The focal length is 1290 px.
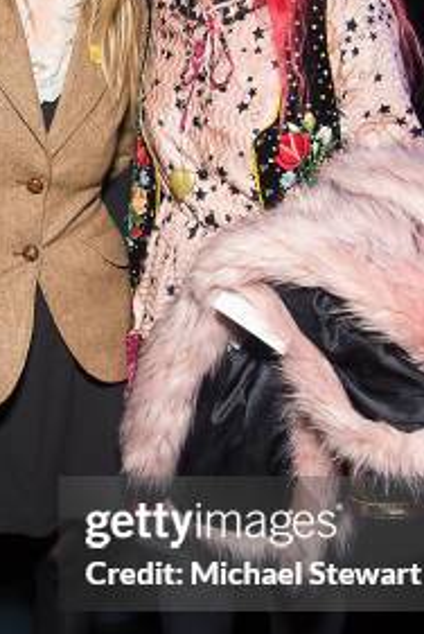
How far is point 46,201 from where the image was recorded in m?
1.74

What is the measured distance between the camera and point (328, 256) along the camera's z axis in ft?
5.18

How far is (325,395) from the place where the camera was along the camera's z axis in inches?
63.2

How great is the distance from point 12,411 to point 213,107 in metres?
0.51

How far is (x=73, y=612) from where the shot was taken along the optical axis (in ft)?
6.63

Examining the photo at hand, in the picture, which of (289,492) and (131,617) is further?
(131,617)

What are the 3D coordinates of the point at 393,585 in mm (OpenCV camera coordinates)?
(367, 544, 2626)

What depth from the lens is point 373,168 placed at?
1637mm

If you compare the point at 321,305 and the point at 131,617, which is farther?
the point at 131,617

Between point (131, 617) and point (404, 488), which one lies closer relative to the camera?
point (404, 488)

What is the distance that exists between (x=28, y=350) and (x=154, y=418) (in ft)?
0.65

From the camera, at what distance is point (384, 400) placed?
161 cm

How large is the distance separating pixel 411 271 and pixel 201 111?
1.33 feet

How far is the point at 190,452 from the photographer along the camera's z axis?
1.77 meters

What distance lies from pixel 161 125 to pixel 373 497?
1.95ft

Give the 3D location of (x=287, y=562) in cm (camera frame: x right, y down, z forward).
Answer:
(11, 35, 184)

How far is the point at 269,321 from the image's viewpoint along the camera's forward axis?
163cm

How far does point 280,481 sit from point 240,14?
0.64 meters

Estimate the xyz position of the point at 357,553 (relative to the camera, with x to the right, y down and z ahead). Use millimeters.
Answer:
(269, 439, 2397)

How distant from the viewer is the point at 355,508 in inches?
71.2

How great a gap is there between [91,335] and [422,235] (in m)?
0.50
